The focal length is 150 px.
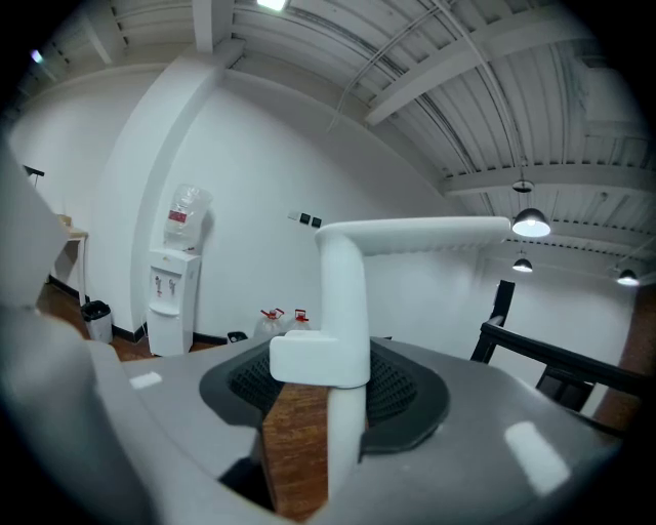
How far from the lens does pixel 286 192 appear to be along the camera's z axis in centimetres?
133.3

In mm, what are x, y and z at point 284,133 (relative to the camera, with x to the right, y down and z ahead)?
(-375, -1190, 1222)

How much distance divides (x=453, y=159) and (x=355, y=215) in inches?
77.09

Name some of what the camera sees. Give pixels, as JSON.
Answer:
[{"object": "handle", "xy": [343, 307]}]

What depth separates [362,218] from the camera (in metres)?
1.691

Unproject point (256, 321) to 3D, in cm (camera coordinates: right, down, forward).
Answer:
(-64.8, 60.5, 137.3)

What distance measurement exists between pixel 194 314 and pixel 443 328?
15.622 feet

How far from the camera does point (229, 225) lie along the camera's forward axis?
118.1cm

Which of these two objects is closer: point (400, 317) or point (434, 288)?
point (400, 317)

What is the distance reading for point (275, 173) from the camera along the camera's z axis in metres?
1.266

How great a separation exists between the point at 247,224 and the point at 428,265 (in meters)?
2.742

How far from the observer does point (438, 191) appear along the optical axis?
7.139 feet

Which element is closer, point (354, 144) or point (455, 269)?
point (354, 144)

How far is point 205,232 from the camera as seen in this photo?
43.57 inches

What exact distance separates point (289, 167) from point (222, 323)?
1.582 meters

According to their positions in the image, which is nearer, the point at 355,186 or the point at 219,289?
the point at 219,289

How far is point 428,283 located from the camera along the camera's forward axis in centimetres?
246.1

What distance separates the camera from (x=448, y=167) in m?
1.951
